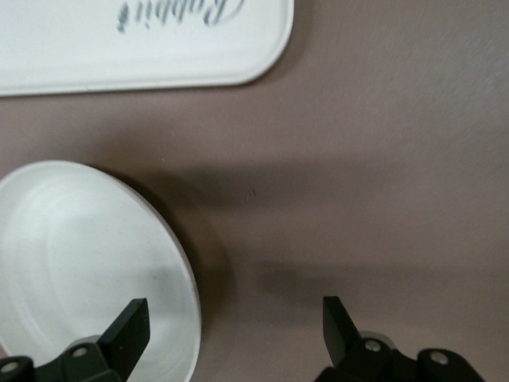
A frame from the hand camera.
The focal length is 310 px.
[INFO] horizontal and vertical end effector correction for the round plate near (87, 248): 4.7 inches to the left, 0.3 inches up
